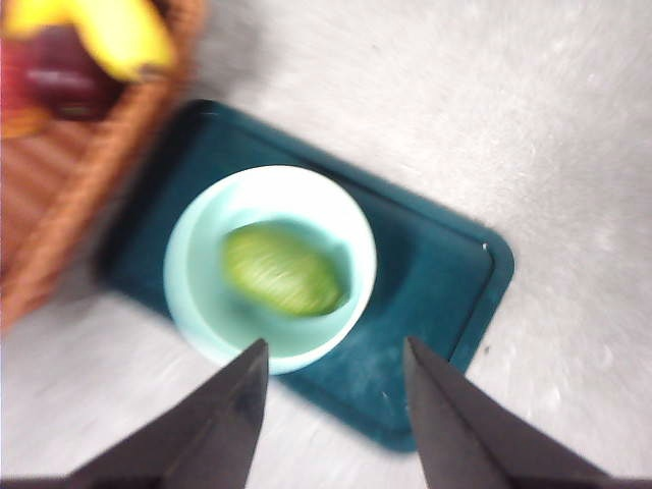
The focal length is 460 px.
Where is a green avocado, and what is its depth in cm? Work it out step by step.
Position in the image: (282, 269)
Opposite edges: (225, 240), (337, 304)
Apparent span = sqrt((337 - 225)^2 + (304 - 240)^2) = 129 px
Physical span ≈ 8.0 cm
Depth = focal length * physical span / apparent span = 460 * 8.0 / 129 = 28.5 cm
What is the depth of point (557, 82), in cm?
32.6
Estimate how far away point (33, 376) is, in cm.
33.8
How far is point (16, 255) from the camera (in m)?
0.347
